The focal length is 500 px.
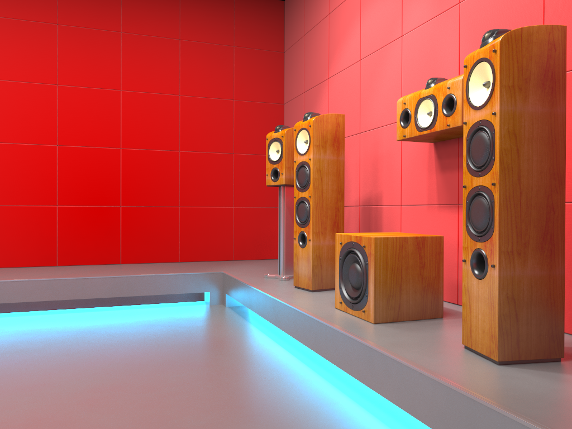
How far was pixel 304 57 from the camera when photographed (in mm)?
4327

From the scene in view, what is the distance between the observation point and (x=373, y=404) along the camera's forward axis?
1.83 meters

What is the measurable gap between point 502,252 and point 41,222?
3692mm

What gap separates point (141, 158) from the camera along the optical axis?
14.2ft

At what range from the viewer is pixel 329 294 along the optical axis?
2.76m

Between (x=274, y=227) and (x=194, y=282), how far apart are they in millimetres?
1271

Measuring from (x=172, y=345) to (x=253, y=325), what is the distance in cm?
61

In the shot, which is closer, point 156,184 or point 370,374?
point 370,374

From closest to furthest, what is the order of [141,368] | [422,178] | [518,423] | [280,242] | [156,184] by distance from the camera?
[518,423], [141,368], [422,178], [280,242], [156,184]

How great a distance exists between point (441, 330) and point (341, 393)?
459mm

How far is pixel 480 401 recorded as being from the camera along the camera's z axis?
48.0 inches

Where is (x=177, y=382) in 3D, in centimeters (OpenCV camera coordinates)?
(-45, 70, 206)

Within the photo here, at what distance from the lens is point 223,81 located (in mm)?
4585

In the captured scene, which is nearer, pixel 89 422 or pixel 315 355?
pixel 89 422

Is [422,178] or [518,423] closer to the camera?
[518,423]

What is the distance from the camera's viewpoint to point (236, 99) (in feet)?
15.2

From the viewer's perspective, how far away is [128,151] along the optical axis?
4293 mm

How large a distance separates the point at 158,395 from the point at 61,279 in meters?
1.82

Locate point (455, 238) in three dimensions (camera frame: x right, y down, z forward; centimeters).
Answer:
(85, 12, 248)

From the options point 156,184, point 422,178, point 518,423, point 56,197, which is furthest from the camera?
point 156,184

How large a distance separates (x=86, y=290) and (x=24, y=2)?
2.42 meters

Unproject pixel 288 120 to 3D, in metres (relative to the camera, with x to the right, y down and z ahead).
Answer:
(0.02, -0.89, 4.68)

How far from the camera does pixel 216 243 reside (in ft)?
15.0
